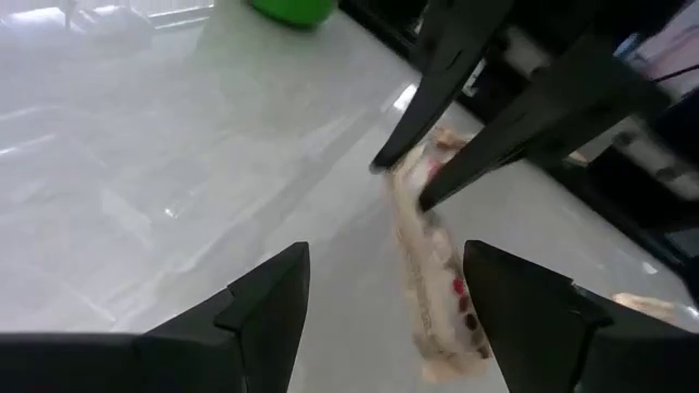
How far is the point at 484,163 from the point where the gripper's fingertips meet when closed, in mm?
46

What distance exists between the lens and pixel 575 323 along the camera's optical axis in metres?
0.060

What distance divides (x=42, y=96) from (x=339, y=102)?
213 millimetres

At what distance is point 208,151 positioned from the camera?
22.3 cm

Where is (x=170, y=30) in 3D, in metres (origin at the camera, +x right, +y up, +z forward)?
(-0.140, 0.132, 0.272)

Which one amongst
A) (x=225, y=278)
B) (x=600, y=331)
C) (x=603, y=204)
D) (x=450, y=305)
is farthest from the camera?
(x=603, y=204)

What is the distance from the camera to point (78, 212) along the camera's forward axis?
0.164 m

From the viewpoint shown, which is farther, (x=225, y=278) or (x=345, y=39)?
(x=345, y=39)

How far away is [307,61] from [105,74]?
17.7 cm

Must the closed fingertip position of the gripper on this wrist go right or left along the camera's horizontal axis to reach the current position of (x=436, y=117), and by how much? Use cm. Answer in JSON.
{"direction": "right", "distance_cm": 1.9}

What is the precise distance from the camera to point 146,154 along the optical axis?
20.0cm

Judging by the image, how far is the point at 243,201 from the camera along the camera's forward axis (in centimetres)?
21.4

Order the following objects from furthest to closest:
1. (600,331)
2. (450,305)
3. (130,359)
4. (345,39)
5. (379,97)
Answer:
(345,39), (379,97), (450,305), (600,331), (130,359)

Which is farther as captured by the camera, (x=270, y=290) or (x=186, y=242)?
(x=186, y=242)

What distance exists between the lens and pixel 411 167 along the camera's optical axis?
0.380ft

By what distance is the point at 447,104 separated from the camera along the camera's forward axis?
4.94 inches

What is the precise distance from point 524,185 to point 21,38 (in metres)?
0.461

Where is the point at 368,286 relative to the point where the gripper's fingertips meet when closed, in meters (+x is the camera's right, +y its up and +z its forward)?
(0.000, -0.035, 0.114)

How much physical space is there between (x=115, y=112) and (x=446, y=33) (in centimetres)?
19.0

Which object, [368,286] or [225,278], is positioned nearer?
[225,278]

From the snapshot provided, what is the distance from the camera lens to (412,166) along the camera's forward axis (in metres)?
0.116

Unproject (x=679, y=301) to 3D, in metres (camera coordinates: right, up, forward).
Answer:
(0.407, -0.127, 0.437)

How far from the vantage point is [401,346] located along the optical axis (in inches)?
8.22

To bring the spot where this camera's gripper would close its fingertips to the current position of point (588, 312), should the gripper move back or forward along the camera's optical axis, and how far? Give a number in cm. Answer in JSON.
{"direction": "back", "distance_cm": 4.7}

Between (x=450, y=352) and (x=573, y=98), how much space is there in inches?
3.60

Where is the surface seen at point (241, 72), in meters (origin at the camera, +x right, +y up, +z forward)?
(-0.089, 0.103, 0.284)

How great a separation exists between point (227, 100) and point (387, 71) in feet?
0.735
